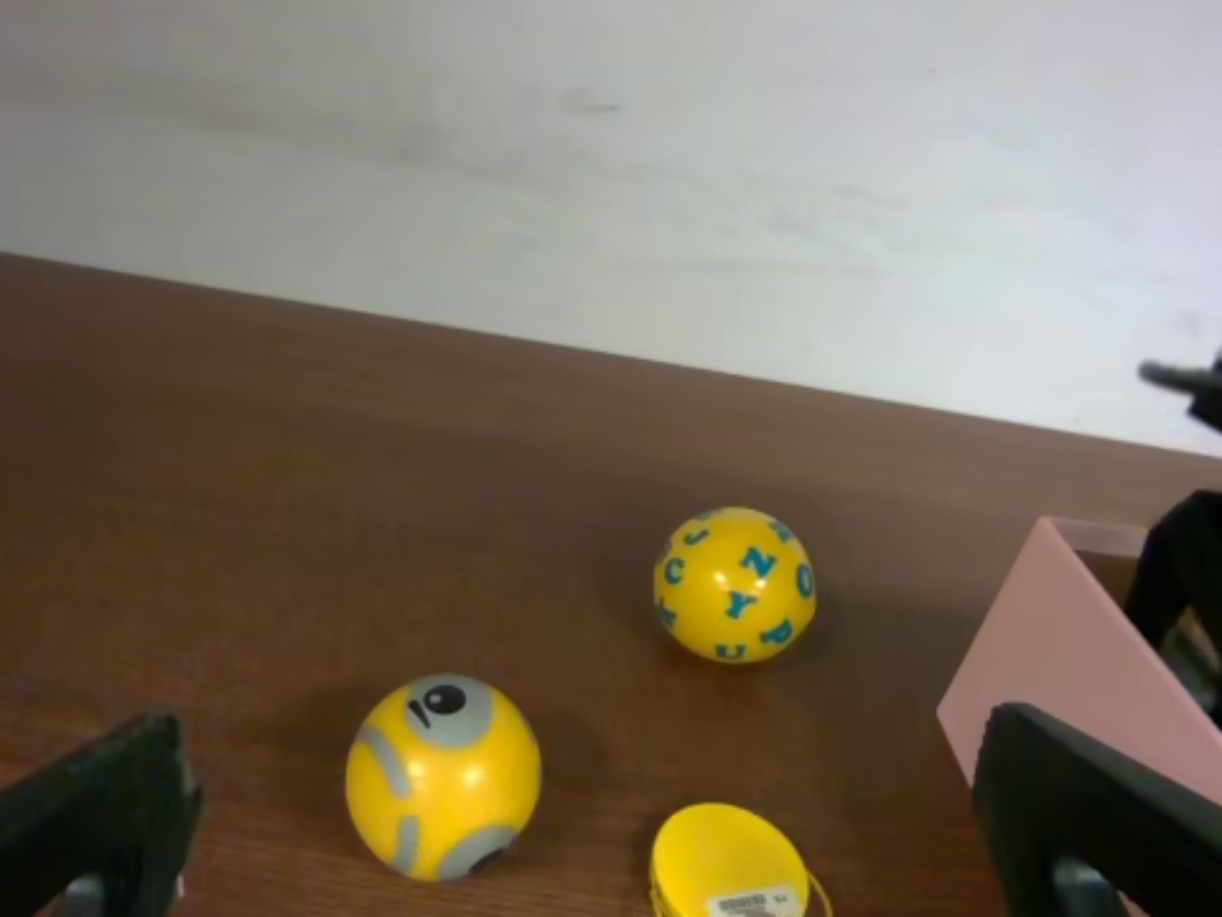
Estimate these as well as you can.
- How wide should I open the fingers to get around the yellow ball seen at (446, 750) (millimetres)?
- 56 mm
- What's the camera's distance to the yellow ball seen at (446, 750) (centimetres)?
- 22.7 cm
